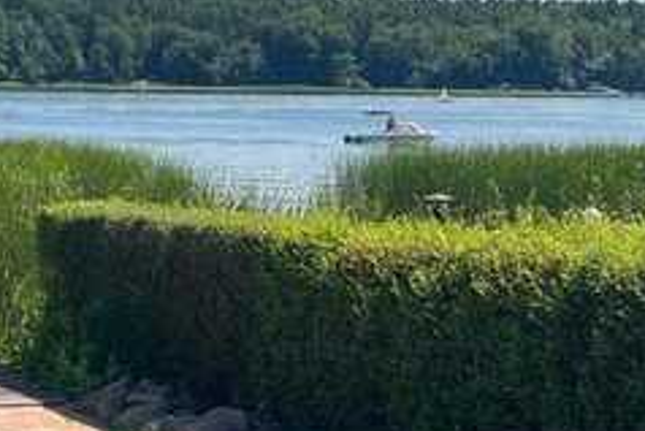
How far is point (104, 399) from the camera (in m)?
12.703
